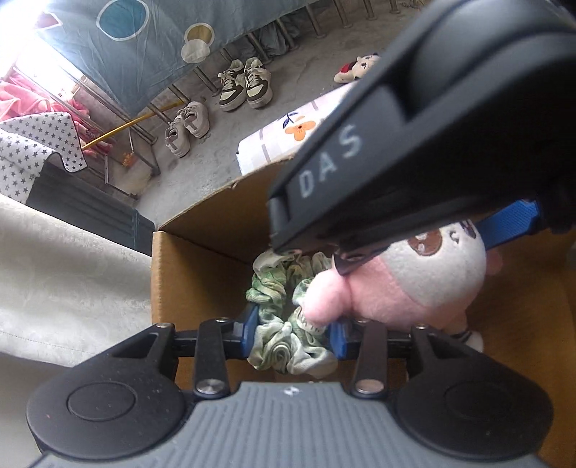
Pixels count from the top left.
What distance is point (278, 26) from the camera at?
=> 92.8 cm
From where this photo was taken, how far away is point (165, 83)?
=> 99.0 cm
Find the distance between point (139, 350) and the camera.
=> 7.8 cm
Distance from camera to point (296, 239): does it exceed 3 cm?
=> yes
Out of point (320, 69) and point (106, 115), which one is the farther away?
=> point (106, 115)
